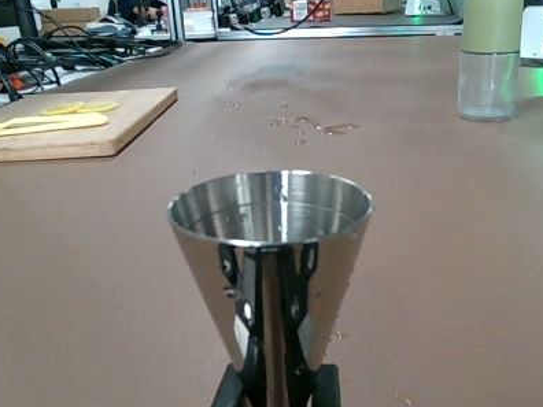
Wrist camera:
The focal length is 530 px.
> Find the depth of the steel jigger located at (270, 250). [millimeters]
106
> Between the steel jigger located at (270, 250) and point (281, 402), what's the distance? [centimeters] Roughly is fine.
5
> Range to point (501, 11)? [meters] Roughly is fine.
0.59
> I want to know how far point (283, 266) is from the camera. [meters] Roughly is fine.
0.11
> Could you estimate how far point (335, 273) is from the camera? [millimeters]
115
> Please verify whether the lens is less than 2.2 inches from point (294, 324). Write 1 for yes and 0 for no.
0
